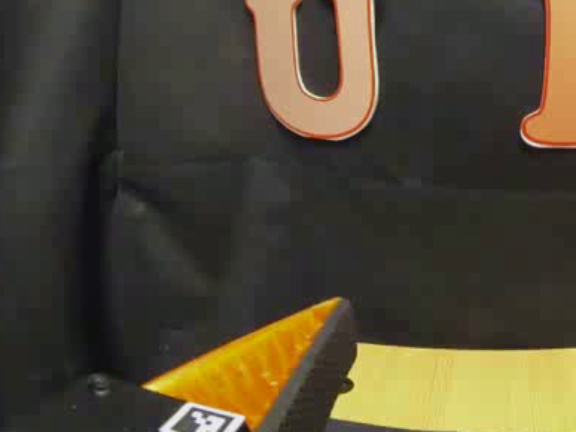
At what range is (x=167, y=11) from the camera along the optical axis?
0.848 m

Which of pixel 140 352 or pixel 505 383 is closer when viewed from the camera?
pixel 505 383

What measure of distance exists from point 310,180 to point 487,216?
0.307 metres

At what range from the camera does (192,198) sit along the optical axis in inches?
37.04

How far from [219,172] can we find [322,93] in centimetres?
27.4

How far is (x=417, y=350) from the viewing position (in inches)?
30.56

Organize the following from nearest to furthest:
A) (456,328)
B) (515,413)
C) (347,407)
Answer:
(515,413) → (347,407) → (456,328)

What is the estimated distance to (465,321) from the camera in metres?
0.749

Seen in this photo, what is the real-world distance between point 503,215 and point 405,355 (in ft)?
1.059

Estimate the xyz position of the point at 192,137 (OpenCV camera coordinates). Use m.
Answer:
(-0.186, -0.155, 0.893)

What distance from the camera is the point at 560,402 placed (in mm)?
549

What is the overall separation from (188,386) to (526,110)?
62.4cm

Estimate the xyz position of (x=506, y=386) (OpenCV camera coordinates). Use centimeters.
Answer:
(28.8, 30.5, 62.2)

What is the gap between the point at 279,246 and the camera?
0.900m

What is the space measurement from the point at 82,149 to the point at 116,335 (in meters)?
0.426

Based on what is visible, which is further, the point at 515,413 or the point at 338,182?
the point at 338,182

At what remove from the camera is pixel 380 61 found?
2.203 feet

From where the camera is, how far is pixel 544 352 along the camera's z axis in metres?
0.686

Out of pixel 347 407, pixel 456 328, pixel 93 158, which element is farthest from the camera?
pixel 93 158

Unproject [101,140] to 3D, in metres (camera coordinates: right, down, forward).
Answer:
(-0.386, -0.139, 0.910)

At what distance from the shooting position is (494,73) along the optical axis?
1.921 feet

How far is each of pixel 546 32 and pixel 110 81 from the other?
0.807 meters

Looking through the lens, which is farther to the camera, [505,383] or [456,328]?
[456,328]
